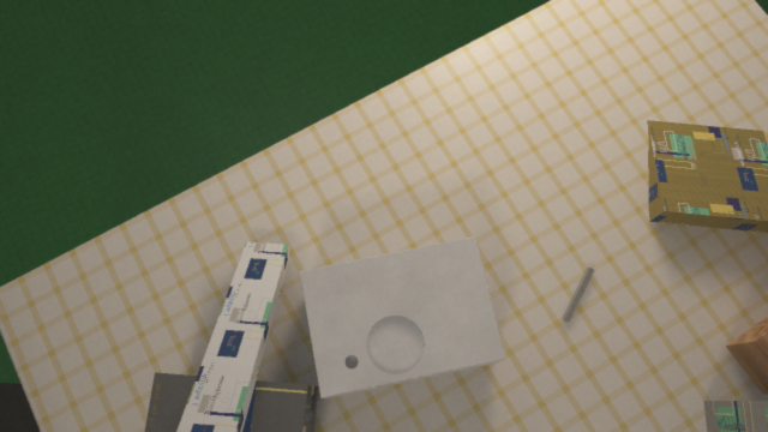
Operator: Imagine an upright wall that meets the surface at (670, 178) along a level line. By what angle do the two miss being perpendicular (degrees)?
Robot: approx. 18°
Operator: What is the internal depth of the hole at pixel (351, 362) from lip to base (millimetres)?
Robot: approx. 7mm
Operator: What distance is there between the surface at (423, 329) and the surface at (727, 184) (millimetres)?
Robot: approx. 343mm
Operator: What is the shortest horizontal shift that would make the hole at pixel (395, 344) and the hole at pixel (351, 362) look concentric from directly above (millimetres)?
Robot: approx. 40mm
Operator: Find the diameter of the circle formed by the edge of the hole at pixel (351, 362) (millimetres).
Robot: approx. 11mm
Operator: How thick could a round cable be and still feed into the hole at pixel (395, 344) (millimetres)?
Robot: approx. 49mm
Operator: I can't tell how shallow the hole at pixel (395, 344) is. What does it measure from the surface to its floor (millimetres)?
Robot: approx. 4mm
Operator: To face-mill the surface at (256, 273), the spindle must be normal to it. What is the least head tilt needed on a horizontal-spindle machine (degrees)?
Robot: approx. 54°
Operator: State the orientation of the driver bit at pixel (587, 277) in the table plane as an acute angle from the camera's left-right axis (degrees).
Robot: approx. 60°
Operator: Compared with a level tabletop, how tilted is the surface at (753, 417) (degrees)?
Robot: approx. 90°
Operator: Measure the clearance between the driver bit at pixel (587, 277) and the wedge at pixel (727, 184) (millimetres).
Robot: approx. 80mm
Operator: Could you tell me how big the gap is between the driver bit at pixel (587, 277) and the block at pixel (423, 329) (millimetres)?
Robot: approx. 76mm
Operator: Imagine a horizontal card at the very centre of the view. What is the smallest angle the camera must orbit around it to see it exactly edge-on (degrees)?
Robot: approx. 74°
